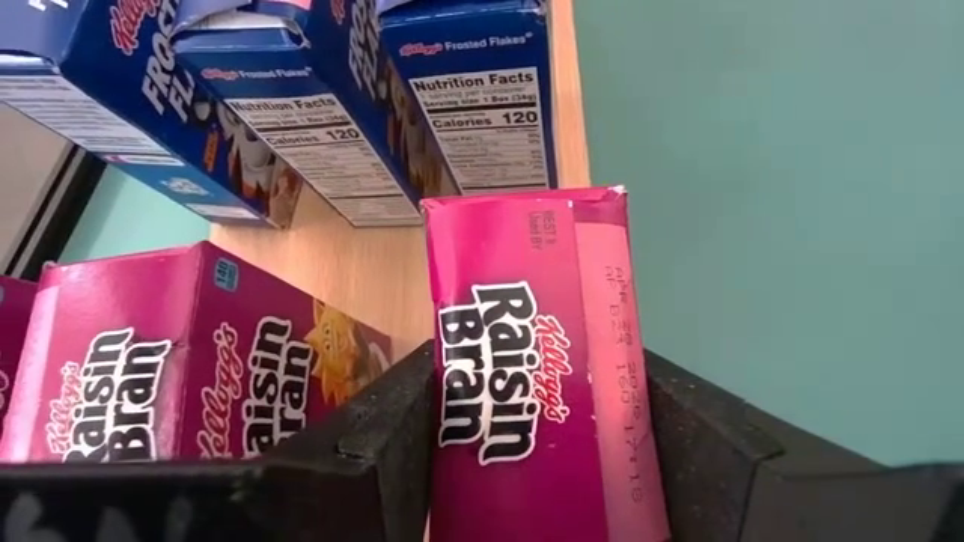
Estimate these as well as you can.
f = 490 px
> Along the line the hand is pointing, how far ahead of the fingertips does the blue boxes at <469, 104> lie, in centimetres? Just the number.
6
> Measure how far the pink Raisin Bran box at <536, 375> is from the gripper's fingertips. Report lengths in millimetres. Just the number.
24
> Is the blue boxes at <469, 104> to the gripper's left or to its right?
left
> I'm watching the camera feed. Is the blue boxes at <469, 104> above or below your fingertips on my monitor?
above
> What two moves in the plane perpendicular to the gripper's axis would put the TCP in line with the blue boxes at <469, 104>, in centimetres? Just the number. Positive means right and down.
-2, -5
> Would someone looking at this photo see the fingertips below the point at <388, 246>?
yes
